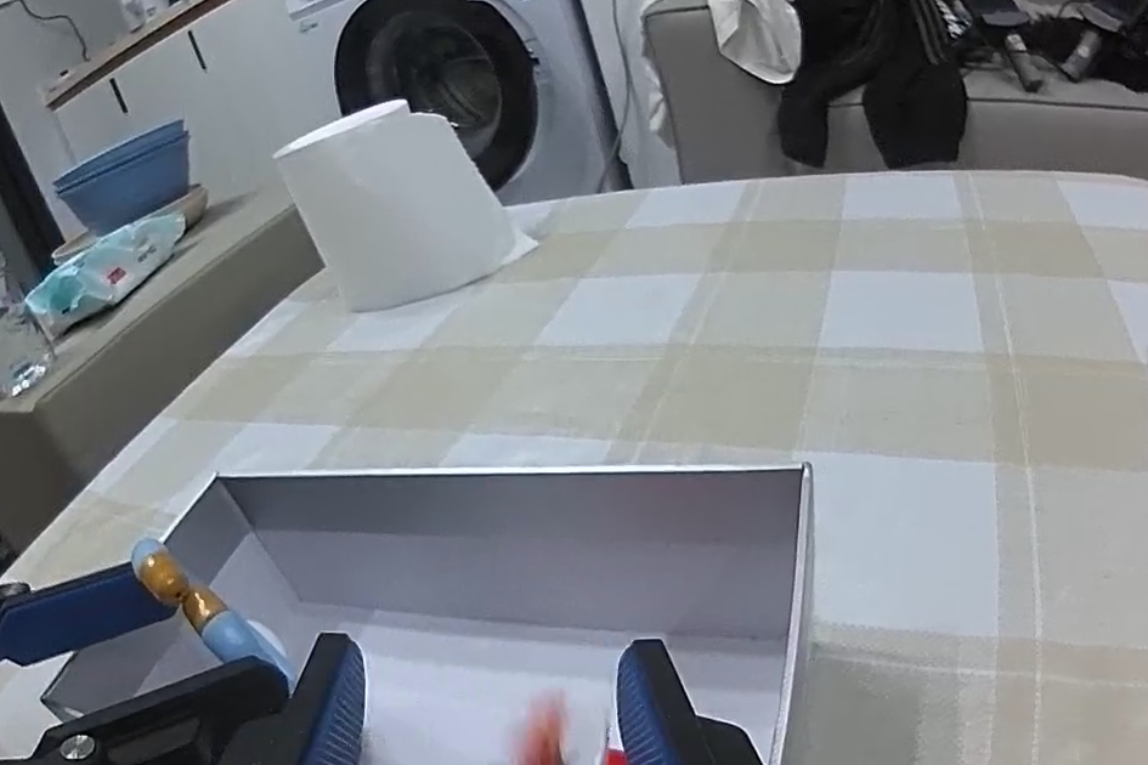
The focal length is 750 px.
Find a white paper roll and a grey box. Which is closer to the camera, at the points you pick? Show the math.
White paper roll: pixel (399, 209), depth ~ 44.6 cm
Grey box: pixel (480, 593), depth ~ 22.4 cm
Depths: 22.4 < 44.6
Closer to the camera: grey box
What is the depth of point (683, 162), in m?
1.09
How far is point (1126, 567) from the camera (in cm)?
16.3
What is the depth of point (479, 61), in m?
1.28
